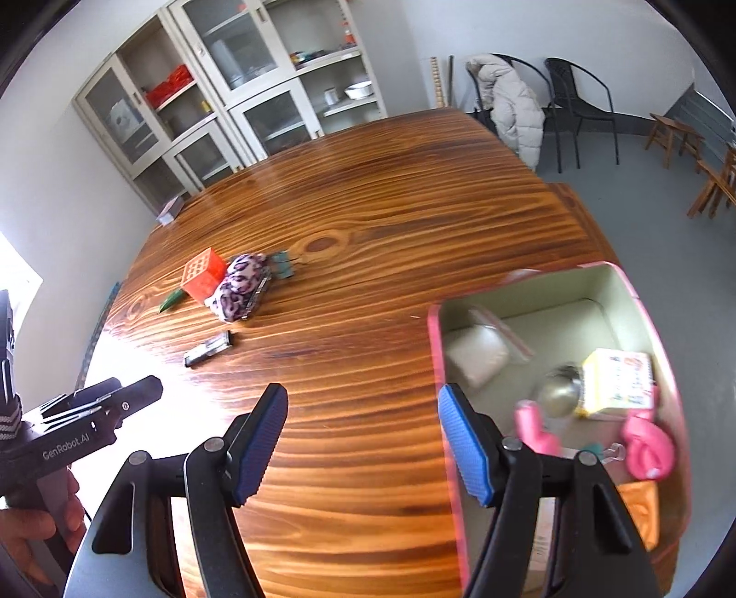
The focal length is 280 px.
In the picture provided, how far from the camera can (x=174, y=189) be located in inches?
60.83

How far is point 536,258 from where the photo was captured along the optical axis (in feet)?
0.848

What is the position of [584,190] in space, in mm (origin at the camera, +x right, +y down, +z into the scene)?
(1365, -759, 1205)

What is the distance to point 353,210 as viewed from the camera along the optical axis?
38.7 centimetres

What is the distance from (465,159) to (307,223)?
278mm

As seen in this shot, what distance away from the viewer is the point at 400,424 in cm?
21.6

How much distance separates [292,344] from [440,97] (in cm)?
187.9

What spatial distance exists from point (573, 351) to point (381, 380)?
176mm

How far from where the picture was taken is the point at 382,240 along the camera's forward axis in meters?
0.334

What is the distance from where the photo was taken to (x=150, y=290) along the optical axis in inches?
18.92

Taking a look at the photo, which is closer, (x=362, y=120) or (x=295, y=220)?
(x=295, y=220)

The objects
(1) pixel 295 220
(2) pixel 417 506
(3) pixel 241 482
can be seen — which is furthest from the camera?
(1) pixel 295 220

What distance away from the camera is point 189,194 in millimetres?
1547

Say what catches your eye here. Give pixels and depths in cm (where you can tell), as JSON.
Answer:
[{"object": "yellow printed carton", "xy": [617, 384]}, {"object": "pink plastic flamingo-shaped toy", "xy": [646, 449]}, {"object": "white padded packet", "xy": [476, 354], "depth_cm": 18.8}]

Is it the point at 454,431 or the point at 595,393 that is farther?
the point at 595,393

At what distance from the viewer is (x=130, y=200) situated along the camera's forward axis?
1292 mm

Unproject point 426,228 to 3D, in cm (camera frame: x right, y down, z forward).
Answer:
(7.7, -10.4, 32.5)

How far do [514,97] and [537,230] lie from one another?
1499mm
